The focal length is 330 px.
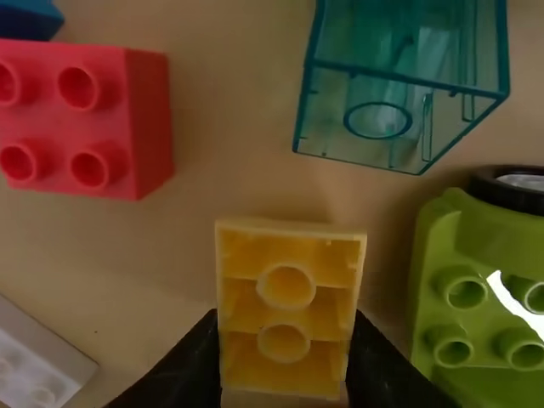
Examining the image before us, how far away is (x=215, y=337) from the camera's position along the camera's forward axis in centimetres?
8.0

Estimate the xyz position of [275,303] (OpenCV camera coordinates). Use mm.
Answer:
(-1, 22, 76)

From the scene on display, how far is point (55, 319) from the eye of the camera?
11.8cm

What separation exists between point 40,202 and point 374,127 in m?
0.100

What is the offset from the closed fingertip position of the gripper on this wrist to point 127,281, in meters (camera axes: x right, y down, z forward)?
(-0.051, -0.010, 0.014)

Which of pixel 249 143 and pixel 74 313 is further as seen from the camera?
pixel 74 313

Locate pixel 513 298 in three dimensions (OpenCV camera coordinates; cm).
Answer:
(5.0, 1.9, 6.9)

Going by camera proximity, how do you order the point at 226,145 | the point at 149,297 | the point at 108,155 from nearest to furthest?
1. the point at 108,155
2. the point at 226,145
3. the point at 149,297

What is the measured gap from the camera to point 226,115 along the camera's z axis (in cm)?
8.6

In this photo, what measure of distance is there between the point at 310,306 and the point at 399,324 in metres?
0.040

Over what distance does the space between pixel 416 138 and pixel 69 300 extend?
0.121 meters

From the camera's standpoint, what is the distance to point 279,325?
82 millimetres

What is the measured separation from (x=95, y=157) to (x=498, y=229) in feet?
0.275

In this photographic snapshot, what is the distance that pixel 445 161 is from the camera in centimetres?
8.4

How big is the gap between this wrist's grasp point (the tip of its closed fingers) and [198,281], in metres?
0.031

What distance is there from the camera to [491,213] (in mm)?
64

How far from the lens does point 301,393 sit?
8.1 centimetres

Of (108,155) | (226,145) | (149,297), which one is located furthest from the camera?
(149,297)

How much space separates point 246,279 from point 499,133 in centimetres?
7.0

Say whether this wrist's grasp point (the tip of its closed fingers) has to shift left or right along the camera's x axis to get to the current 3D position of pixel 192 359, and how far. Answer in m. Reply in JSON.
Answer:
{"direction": "left", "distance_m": 0.018}

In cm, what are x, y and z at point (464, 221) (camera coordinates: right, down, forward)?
(3.8, 0.3, 6.8)

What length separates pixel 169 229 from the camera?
10.0cm

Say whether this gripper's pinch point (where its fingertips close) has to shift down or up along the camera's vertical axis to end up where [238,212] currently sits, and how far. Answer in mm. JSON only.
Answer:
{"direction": "up", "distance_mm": 33}

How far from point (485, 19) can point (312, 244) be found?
0.056 meters

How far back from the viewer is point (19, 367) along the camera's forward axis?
0.376ft

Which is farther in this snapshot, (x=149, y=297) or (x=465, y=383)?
(x=149, y=297)
